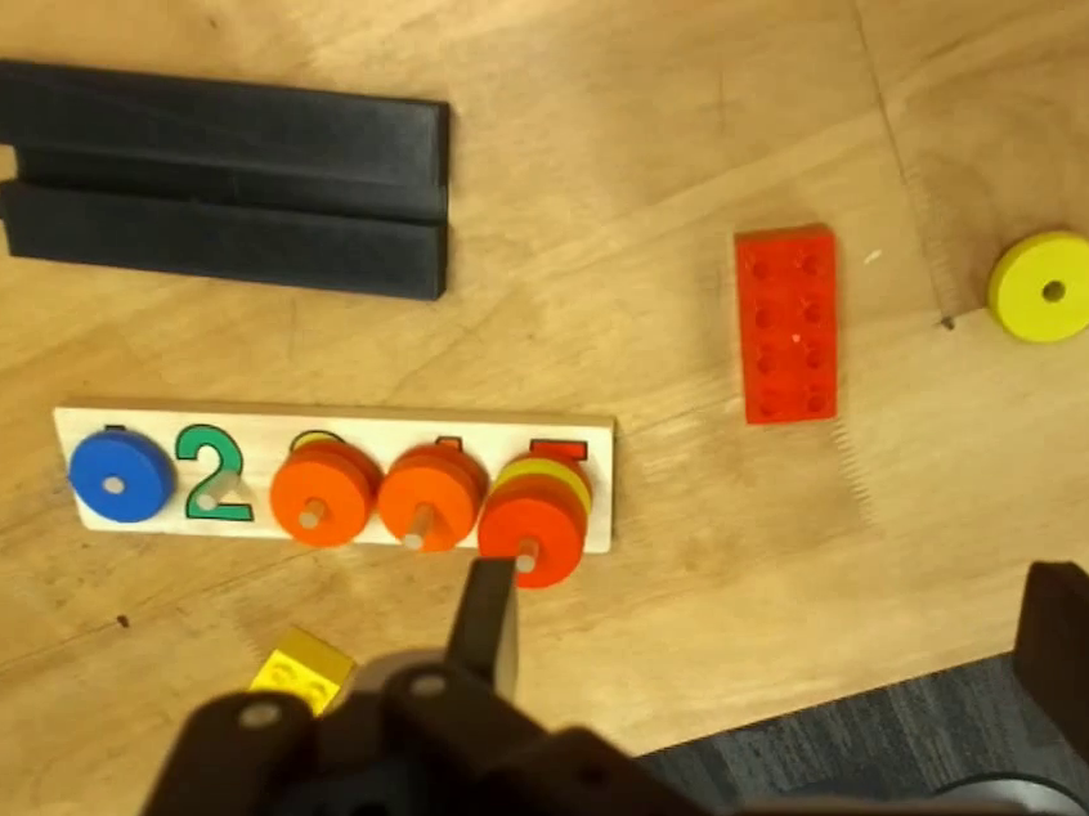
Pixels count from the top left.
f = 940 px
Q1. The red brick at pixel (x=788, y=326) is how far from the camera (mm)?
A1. 312 mm.

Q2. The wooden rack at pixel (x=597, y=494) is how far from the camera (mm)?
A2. 352 mm.

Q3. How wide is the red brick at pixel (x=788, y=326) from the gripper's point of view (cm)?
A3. 3.2 cm.

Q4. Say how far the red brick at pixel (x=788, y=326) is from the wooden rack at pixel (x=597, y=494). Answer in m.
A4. 0.094 m.

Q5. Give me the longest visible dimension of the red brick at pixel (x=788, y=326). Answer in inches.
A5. 2.6 in.

